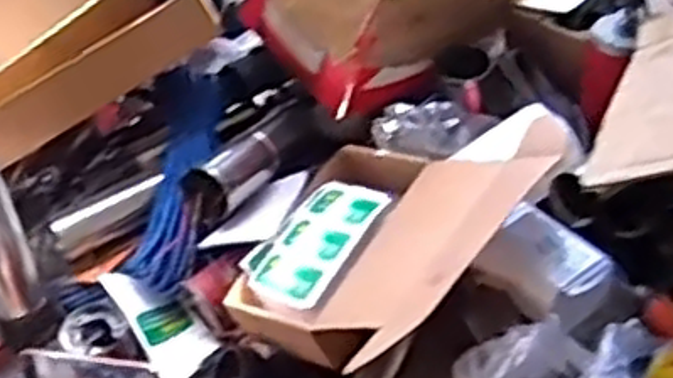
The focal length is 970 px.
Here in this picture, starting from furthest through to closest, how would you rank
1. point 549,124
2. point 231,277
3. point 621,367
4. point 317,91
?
point 317,91, point 231,277, point 549,124, point 621,367

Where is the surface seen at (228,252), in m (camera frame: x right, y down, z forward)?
(-0.128, 0.075, 1.162)

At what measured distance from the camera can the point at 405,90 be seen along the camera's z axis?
123.1 centimetres

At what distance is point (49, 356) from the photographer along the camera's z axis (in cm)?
112.3

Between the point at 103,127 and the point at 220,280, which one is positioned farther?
the point at 103,127

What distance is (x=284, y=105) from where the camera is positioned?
4.530 ft

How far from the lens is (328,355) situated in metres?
1.010

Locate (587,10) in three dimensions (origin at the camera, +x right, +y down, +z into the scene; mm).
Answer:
(335, -237, 1283)

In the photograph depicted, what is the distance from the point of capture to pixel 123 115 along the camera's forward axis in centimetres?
147.5

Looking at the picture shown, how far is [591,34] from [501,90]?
0.161 meters

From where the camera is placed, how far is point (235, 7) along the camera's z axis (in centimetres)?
140.2

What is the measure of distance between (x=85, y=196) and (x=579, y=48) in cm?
68.4

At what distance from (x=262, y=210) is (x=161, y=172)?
145mm

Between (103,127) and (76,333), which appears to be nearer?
(76,333)

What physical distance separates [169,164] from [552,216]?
19.74 inches

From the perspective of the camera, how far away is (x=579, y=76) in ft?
4.129

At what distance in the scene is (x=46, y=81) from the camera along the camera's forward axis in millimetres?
1299

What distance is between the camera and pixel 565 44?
49.35 inches

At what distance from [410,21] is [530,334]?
439mm

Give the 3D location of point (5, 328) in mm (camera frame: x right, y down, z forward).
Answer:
(-406, 171, 1213)

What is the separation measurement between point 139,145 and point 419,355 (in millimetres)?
524

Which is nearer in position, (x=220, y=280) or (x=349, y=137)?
(x=220, y=280)

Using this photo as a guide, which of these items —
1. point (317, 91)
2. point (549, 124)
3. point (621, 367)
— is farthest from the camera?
point (317, 91)
